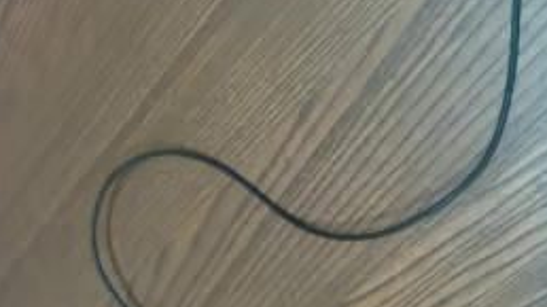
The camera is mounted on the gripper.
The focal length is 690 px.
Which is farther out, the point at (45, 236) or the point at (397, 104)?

The point at (45, 236).

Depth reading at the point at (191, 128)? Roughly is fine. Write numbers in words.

Fifty-three centimetres.

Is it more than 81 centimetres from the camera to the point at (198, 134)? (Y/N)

N.

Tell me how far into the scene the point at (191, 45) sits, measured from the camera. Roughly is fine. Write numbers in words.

Fifty-one centimetres.

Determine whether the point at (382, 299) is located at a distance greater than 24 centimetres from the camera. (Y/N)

Y.

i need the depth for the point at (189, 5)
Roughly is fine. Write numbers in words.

Fifty-one centimetres.

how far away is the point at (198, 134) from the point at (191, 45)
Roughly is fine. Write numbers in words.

Six centimetres.

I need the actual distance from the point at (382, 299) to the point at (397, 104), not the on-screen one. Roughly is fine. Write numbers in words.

Fourteen centimetres.

